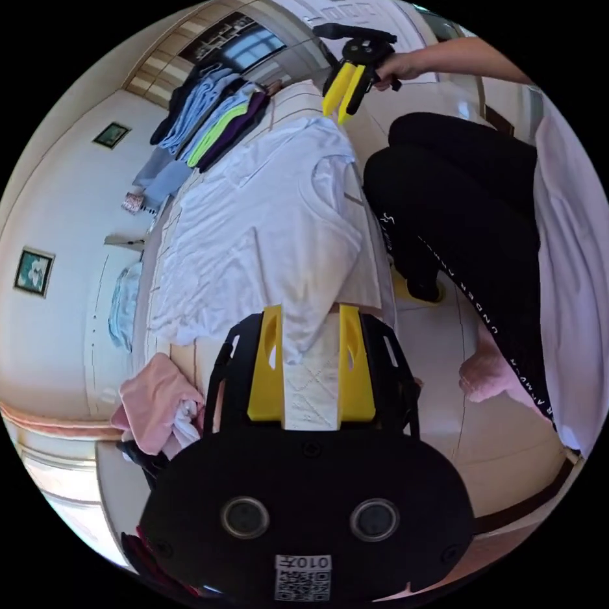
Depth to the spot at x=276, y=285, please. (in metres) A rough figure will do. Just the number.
0.20
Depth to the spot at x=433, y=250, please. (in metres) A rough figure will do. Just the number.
0.20
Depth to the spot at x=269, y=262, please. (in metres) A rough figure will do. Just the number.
0.21
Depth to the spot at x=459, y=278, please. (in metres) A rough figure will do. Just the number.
0.17
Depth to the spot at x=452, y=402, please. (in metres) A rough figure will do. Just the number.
0.42
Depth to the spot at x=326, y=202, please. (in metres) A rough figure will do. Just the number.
0.21
